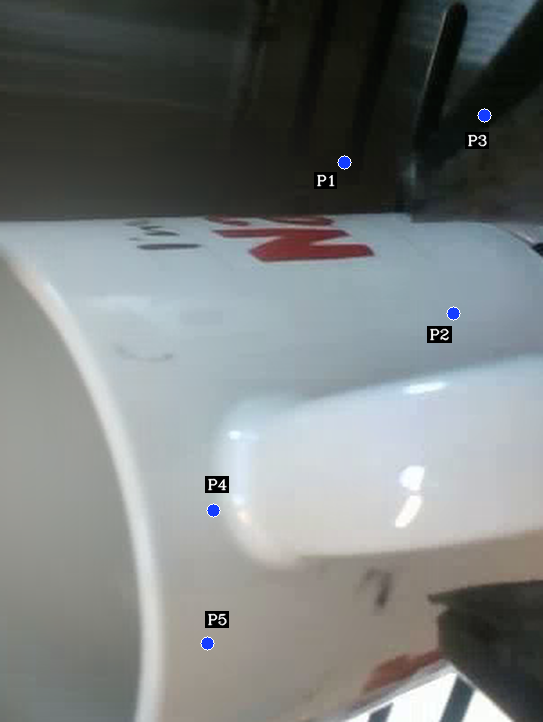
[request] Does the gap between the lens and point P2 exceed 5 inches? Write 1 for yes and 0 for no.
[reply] 1
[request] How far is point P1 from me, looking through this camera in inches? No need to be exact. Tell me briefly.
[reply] I'd say 9 inches.
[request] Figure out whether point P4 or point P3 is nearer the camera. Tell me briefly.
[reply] The closer one is point P3.
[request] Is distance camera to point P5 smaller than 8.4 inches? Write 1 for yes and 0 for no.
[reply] 1
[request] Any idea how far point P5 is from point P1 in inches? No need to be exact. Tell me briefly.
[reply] I'd say 5 inches.
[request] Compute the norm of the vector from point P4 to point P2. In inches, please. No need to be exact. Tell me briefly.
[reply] approx 2 inches
